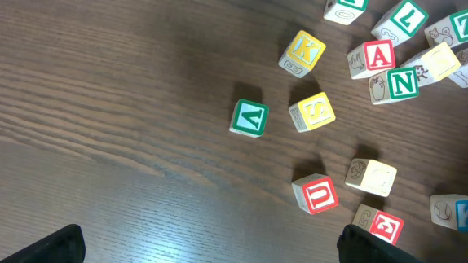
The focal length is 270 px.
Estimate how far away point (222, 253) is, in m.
0.284
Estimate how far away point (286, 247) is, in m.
0.285
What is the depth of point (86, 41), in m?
0.286
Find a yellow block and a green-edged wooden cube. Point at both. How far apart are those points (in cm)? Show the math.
Yellow block: pixel (306, 50), depth ≈ 26.0 cm
Green-edged wooden cube: pixel (251, 112), depth ≈ 25.7 cm
Gap across the image ≈ 8.3 cm
Depth gap = 26.0 − 25.7 = 0.3 cm
Straight-line distance = √(gap across the image² + depth gap²) = √(8.3² + 0.3²) = 8.3 cm
